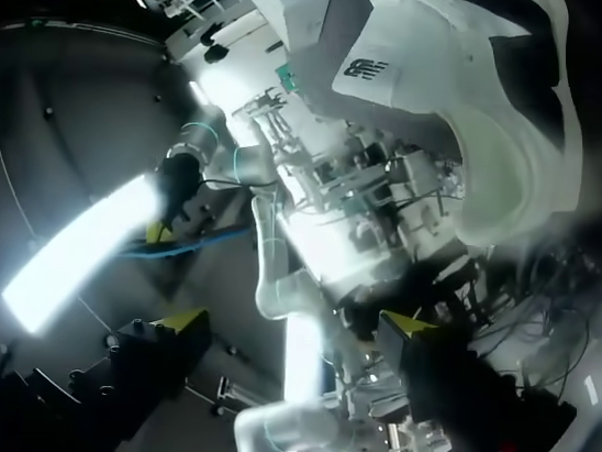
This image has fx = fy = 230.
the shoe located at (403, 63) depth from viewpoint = 0.08 meters
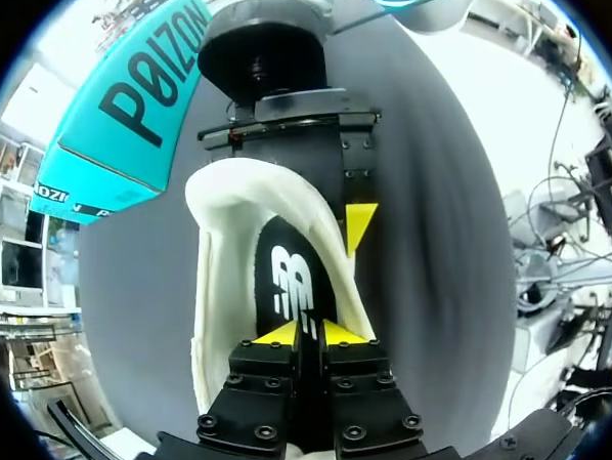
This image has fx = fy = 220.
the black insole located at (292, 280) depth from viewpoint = 0.13 meters
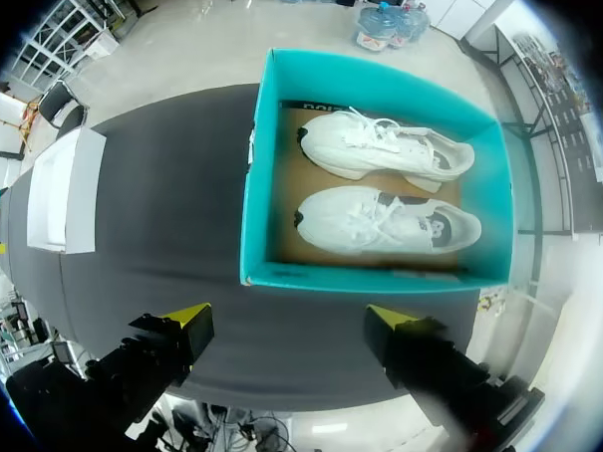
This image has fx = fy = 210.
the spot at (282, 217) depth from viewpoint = 0.34 meters
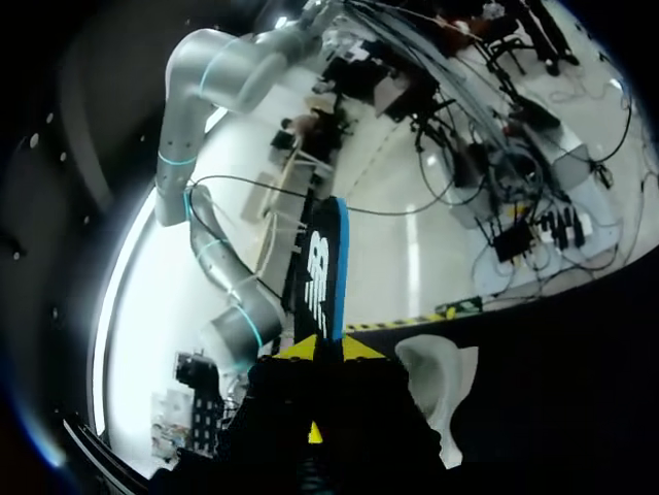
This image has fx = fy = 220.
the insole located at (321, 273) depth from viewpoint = 0.11 meters
